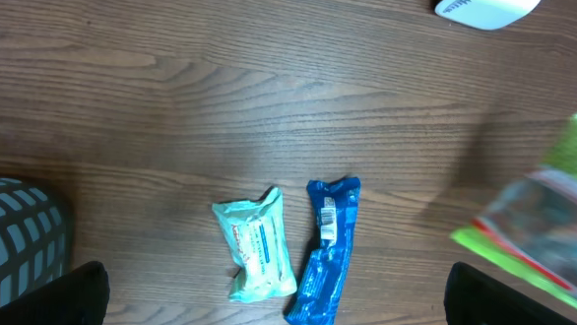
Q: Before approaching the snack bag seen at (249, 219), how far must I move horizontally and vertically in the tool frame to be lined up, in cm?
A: Left: 2.4 cm and down: 12.7 cm.
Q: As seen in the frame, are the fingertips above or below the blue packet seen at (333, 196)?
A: Below.
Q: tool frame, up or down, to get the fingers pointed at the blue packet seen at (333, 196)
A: Down.
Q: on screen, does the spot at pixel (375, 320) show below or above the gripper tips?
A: Below.
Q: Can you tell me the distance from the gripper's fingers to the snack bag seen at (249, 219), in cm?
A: 24.8 cm.
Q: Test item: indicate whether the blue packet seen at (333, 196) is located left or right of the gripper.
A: Right.
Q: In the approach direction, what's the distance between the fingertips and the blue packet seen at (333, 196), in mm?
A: 243 mm.
